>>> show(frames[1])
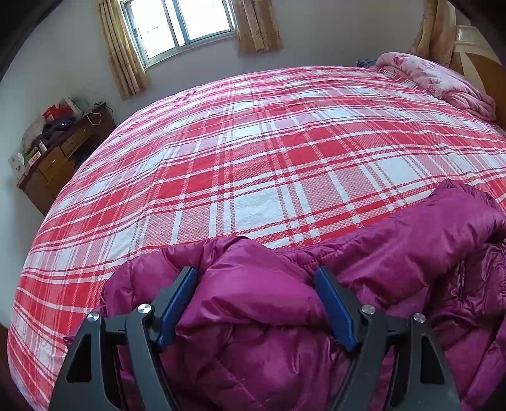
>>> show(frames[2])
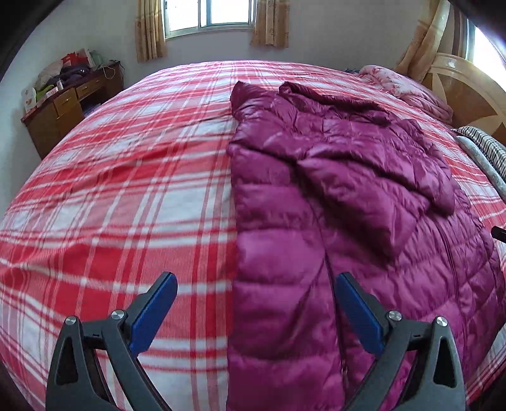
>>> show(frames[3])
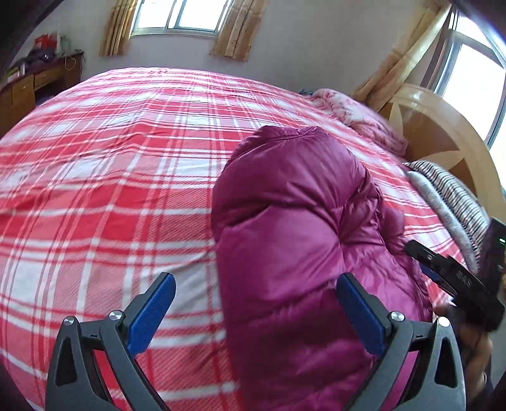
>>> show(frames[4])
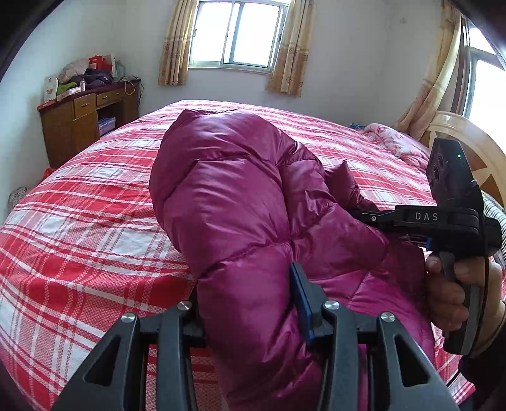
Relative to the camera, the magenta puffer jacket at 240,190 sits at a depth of 104mm.
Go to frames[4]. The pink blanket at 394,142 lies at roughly 894mm from the camera.
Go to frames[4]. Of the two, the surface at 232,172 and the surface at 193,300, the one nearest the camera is the surface at 193,300.
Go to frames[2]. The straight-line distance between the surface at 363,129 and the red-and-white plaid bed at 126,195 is 327mm.
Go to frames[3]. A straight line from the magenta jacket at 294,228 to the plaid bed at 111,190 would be 197mm long.
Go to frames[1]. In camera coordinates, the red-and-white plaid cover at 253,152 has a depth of 238mm.
